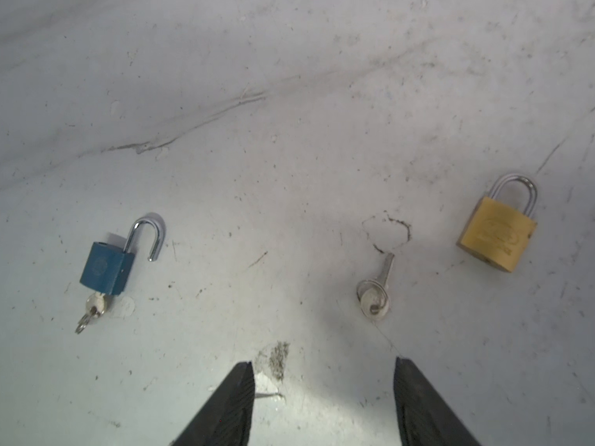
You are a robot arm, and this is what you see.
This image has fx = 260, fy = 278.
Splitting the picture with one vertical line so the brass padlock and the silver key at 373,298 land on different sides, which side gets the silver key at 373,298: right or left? left
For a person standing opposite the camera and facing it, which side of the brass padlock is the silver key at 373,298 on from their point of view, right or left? right
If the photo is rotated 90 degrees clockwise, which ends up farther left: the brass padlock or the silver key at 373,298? the silver key
